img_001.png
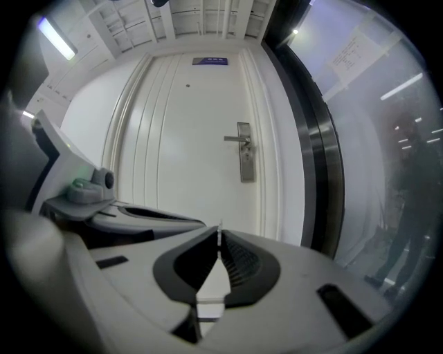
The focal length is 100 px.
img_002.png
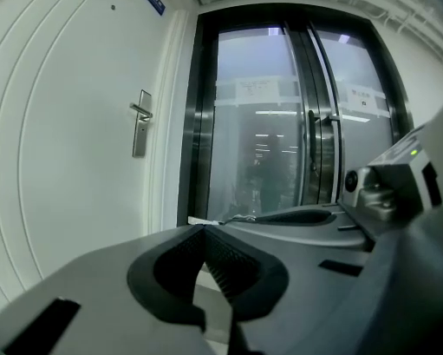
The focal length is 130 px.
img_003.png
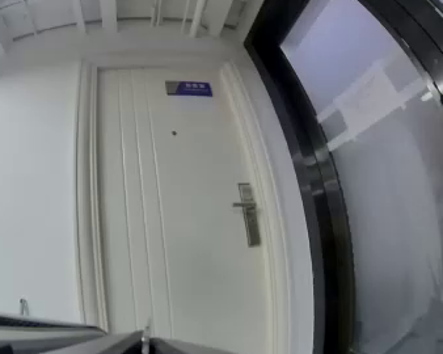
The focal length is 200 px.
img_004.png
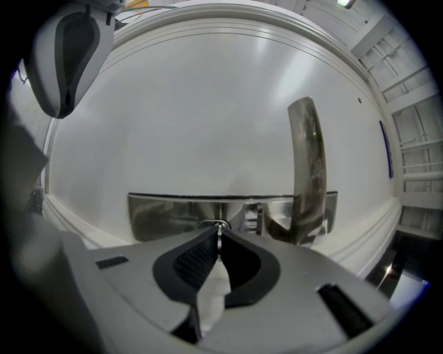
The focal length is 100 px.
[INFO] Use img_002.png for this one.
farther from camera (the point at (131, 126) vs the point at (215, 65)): the point at (215, 65)
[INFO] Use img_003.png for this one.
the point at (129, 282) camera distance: 25.6 inches
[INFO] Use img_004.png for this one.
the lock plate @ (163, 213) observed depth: 4.5 inches
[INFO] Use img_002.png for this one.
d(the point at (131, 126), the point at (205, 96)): 25.7 inches
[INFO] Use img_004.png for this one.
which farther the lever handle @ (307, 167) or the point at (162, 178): the point at (162, 178)
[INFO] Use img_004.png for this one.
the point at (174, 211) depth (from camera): 4.8 inches
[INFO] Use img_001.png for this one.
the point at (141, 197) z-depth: 17.9 inches
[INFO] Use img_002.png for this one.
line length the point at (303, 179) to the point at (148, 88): 39.7 inches
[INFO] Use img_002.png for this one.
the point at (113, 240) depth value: 16.2 inches
